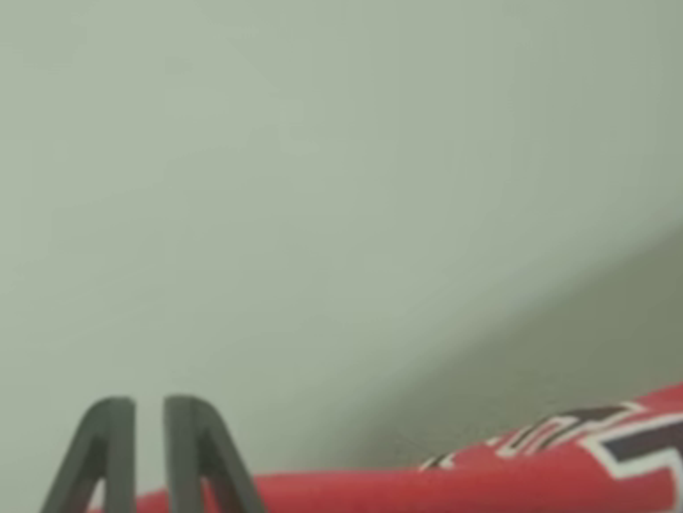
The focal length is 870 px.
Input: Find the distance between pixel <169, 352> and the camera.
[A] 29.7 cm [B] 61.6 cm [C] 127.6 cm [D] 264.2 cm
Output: B
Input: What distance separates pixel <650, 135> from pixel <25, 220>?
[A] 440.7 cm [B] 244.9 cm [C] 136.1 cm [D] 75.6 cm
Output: D
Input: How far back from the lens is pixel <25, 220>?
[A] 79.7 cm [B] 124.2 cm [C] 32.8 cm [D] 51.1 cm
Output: D
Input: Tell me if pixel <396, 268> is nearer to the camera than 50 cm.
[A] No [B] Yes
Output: A
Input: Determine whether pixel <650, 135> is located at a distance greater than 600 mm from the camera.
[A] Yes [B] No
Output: A
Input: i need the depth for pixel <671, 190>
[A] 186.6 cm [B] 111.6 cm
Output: B
